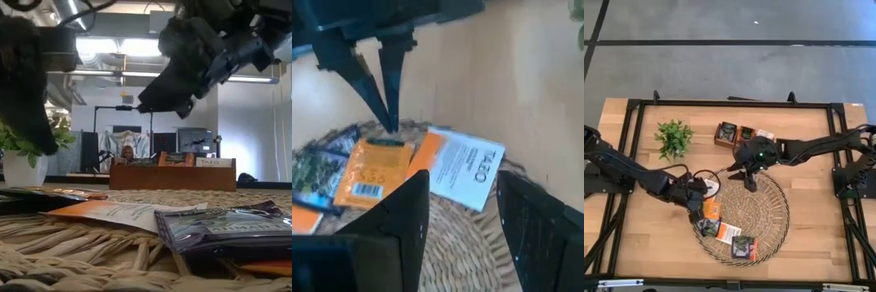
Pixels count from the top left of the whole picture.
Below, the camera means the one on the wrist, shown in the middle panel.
[request] Along the approach axis only, how far from the fingertips to the orange sachet @ [372, 175]? No need to be exact.
[reply] 14 centimetres
[request] Sideways, where's the orange sachet @ [372, 175] compared to the fingertips? No need to be exact.
[reply] left: 8 centimetres
